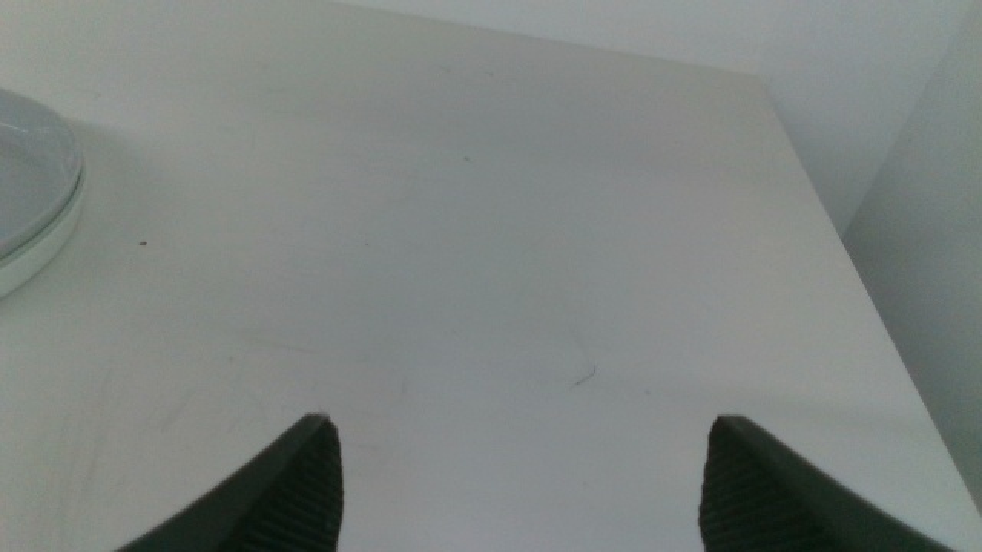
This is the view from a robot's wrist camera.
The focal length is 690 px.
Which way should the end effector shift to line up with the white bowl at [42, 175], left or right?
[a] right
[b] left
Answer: b
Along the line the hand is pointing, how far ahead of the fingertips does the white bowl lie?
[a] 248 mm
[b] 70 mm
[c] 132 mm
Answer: a
